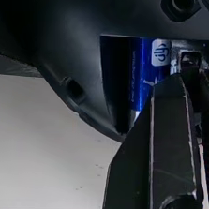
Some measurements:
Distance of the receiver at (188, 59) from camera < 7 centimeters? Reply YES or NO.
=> NO.
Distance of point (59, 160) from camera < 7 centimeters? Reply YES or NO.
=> NO.
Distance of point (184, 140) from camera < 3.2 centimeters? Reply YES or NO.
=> NO.
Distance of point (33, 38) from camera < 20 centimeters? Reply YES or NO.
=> YES.
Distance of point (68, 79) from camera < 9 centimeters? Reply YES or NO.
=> NO.
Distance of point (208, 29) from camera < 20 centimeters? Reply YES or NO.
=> YES.
